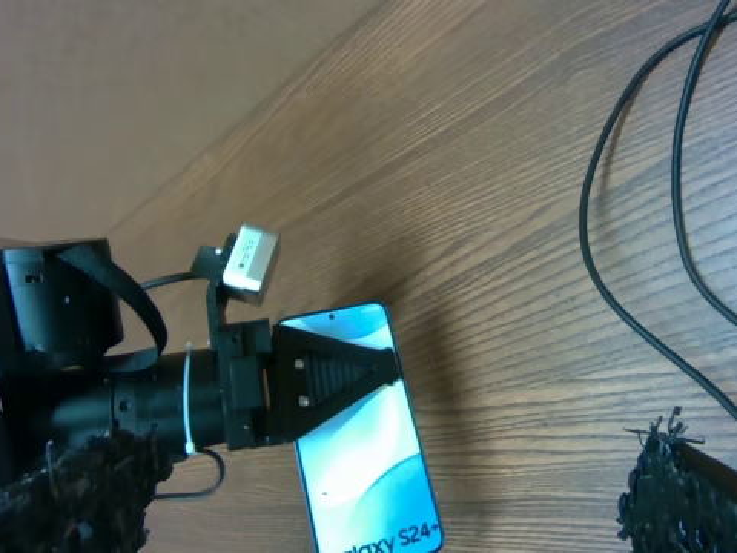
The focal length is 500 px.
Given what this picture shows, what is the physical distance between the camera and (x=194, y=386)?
0.274 meters

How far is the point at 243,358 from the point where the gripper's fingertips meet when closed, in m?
0.187

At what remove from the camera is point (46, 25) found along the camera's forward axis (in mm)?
470

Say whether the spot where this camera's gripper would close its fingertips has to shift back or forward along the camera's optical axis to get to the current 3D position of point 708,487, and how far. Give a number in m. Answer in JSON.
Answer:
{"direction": "back", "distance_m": 0.023}

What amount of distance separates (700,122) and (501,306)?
0.559 ft

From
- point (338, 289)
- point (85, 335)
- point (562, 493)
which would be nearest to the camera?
point (85, 335)

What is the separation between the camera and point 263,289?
31.0 centimetres

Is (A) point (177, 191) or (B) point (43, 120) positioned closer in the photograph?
(B) point (43, 120)

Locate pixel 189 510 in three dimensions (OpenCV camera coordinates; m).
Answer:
(-0.220, 0.289, 0.627)

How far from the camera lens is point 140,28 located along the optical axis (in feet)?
1.588

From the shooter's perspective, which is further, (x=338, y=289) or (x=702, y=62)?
(x=338, y=289)

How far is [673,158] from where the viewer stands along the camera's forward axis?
28.9cm

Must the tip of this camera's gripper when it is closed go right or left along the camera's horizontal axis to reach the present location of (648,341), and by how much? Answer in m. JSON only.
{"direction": "right", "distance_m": 0.164}

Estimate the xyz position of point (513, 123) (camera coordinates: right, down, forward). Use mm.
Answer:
(109, -115, 367)

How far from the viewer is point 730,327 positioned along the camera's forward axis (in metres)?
0.262

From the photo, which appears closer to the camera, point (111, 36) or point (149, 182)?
point (111, 36)

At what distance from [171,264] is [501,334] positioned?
529mm

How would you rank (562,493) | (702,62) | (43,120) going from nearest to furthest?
(702,62) → (562,493) → (43,120)

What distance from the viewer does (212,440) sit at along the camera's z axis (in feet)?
0.918

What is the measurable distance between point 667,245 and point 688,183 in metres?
0.038

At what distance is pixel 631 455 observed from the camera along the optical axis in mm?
291

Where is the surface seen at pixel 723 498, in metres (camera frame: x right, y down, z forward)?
(0.051, 0.032, 0.068)

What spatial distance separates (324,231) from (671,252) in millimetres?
313

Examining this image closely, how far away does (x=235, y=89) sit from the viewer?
58.3 cm

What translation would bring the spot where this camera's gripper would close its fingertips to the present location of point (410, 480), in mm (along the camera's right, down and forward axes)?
(20, 89, 207)

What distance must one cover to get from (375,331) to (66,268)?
0.173 meters

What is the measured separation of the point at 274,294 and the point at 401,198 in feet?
0.639
